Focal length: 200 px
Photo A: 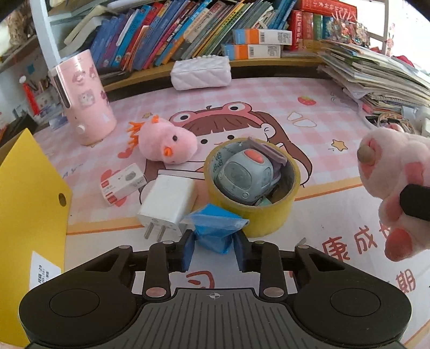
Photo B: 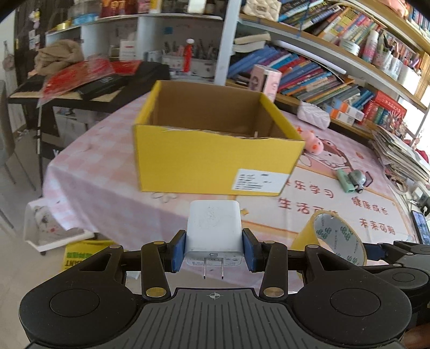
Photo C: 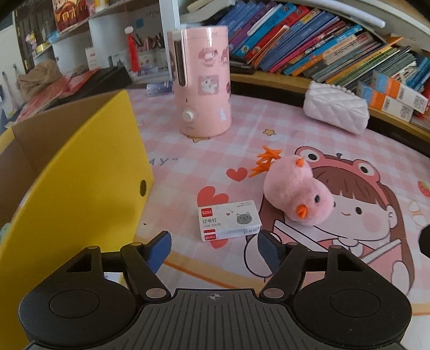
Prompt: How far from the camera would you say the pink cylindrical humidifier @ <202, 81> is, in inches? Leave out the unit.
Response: 9.0

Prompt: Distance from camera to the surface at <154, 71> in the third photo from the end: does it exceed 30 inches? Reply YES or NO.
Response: NO

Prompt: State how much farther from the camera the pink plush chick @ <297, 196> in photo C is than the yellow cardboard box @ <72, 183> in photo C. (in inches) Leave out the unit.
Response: 2.5

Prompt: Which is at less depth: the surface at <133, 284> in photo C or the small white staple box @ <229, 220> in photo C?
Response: surface at <133, 284> in photo C

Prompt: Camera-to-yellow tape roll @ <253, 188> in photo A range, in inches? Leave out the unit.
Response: 5.7

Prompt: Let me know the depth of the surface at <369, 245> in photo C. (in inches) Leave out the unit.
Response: 6.2

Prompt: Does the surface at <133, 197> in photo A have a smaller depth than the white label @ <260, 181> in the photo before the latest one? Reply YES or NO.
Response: YES

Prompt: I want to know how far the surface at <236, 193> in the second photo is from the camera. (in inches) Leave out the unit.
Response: 12.8

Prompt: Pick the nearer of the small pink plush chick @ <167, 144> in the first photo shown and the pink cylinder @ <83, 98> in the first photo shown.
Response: small pink plush chick

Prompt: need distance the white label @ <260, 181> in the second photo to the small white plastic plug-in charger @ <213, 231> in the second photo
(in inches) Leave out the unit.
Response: 7.8

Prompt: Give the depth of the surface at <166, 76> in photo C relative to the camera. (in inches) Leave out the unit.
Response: 22.1

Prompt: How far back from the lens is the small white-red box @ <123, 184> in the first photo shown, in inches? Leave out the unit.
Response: 8.2

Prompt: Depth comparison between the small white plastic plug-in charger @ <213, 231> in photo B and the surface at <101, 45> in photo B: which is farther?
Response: surface at <101, 45> in photo B

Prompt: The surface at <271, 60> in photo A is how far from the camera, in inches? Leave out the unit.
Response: 16.1

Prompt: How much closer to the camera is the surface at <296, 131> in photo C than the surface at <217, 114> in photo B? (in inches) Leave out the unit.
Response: 5.3

